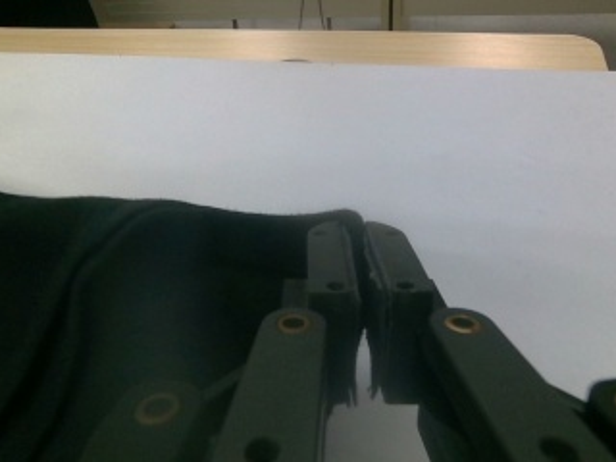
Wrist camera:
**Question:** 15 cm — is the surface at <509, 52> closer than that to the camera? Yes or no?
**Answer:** no

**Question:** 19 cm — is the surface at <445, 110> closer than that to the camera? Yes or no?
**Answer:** no

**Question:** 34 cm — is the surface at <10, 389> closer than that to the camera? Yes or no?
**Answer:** yes

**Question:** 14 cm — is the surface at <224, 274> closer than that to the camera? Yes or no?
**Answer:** no

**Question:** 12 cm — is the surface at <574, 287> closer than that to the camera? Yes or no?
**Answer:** no

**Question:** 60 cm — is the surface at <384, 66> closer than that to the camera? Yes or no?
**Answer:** yes

